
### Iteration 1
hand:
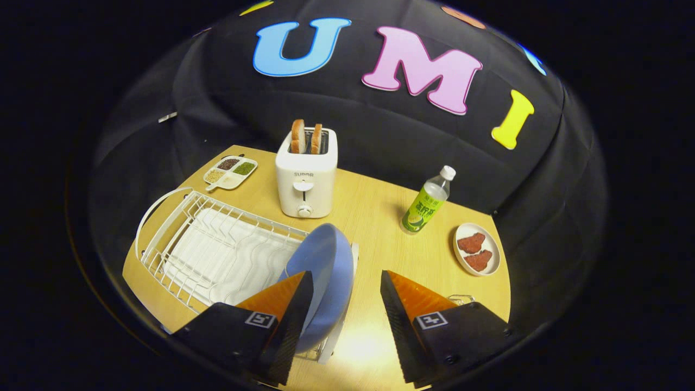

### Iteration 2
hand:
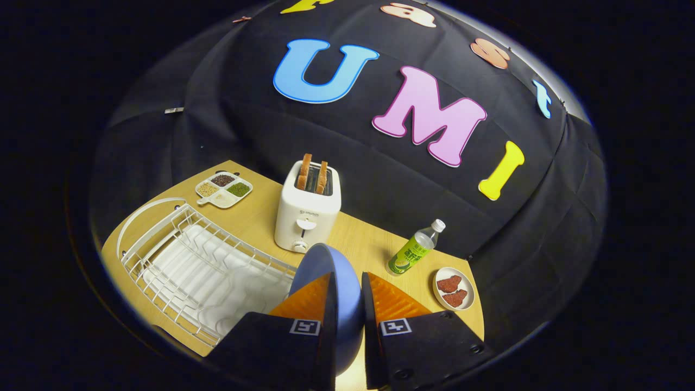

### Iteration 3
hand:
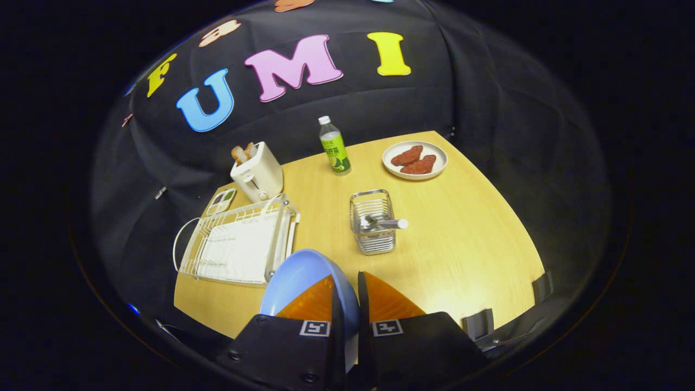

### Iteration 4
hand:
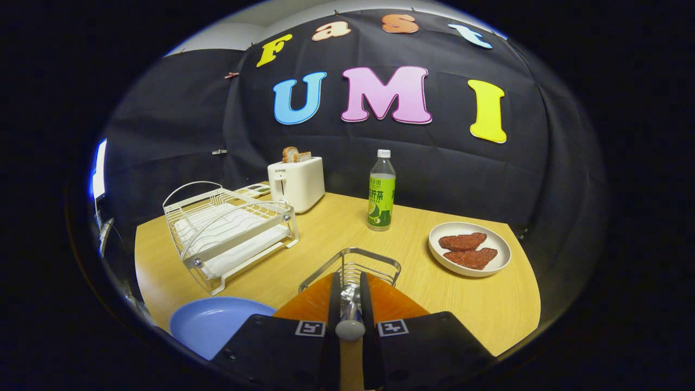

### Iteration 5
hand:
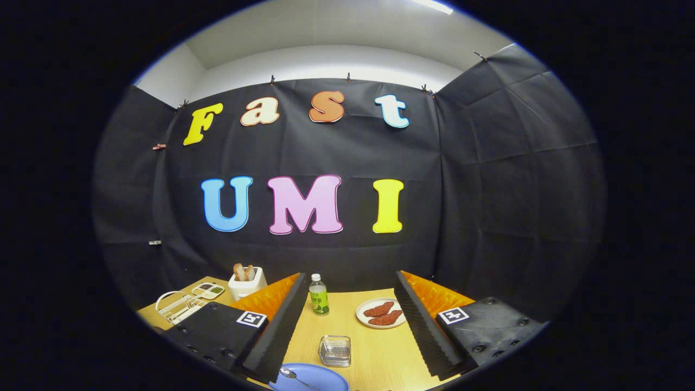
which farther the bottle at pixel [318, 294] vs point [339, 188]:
point [339, 188]
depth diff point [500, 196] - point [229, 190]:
-17.0 centimetres
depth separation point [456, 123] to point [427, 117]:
15.3 centimetres
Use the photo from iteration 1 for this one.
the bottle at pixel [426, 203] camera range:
35.9 centimetres
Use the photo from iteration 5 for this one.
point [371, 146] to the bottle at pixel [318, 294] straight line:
80.3 centimetres
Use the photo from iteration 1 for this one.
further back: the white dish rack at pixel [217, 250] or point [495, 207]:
point [495, 207]
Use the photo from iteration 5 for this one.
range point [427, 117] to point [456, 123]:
22.4 centimetres
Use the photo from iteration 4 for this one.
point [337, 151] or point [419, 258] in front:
point [419, 258]
